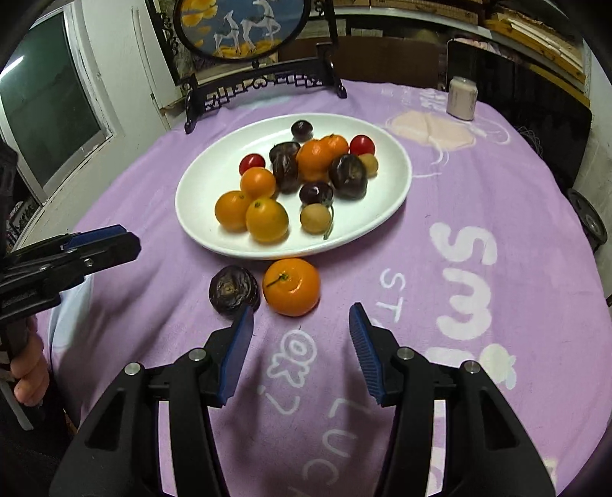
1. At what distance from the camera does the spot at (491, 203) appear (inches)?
8.0 inches.
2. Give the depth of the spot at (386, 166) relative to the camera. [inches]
9.2 inches.
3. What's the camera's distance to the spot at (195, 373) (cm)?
6.6 centimetres.
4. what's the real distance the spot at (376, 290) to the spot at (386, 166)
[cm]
14.2 centimetres.
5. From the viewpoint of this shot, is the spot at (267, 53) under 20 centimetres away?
No.
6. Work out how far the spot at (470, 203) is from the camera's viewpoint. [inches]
8.2 inches.
